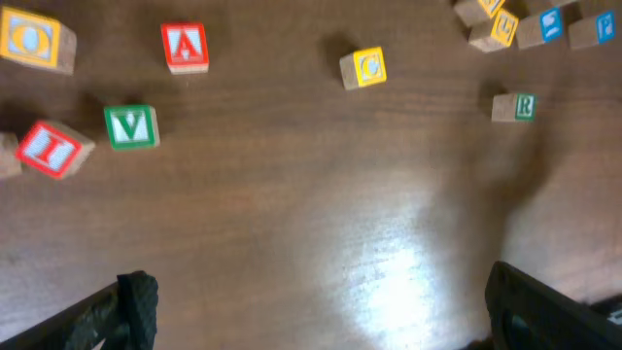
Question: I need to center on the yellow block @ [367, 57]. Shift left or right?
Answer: right

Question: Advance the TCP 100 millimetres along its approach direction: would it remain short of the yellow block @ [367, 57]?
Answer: Yes

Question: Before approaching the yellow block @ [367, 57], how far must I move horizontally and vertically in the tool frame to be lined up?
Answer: Right by 51 millimetres / up by 43 millimetres

